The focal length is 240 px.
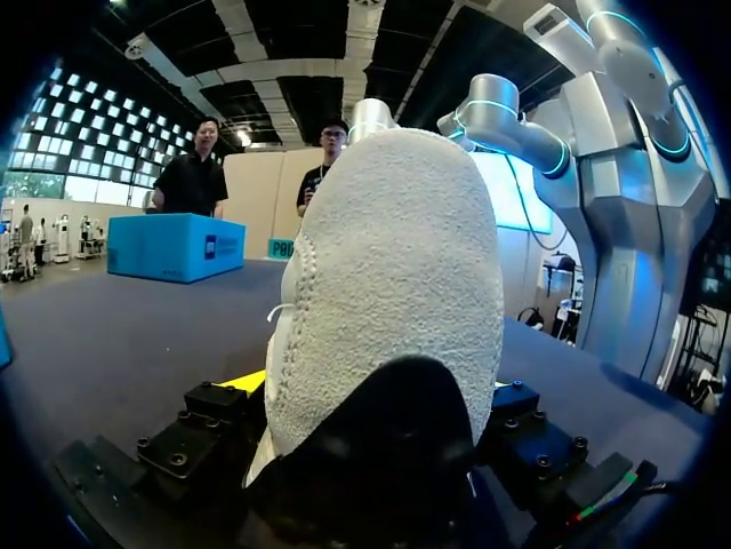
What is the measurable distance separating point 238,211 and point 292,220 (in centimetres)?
69.6

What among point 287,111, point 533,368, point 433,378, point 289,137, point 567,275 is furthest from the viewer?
point 289,137

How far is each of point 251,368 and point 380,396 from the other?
152 mm

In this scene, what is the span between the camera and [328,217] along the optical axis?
64 millimetres

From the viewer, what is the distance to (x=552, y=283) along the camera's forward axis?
2.250 metres

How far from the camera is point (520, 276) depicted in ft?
7.817

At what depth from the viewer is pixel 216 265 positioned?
53.0 centimetres

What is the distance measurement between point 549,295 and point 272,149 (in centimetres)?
650.0

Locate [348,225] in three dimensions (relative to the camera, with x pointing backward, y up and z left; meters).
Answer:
(-0.061, 0.014, 0.004)

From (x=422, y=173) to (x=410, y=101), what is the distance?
563.1 centimetres

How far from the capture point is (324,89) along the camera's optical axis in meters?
3.978

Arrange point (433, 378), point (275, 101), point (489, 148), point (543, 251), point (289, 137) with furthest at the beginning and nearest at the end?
1. point (289, 137)
2. point (275, 101)
3. point (543, 251)
4. point (489, 148)
5. point (433, 378)

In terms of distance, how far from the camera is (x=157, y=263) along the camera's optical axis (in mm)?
373

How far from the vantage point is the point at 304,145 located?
17.346ft

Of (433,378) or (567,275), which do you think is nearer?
(433,378)

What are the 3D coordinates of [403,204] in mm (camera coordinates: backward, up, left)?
(-60, 20, -10)

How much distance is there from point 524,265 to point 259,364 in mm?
2948

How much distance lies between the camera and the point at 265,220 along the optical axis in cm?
238.6

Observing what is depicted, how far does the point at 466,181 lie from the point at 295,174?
2.640m

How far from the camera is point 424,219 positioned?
0.060m

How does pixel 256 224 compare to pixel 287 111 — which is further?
pixel 287 111

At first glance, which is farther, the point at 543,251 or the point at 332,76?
the point at 332,76

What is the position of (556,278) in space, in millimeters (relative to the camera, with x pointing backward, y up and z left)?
(-2186, 18, -2283)
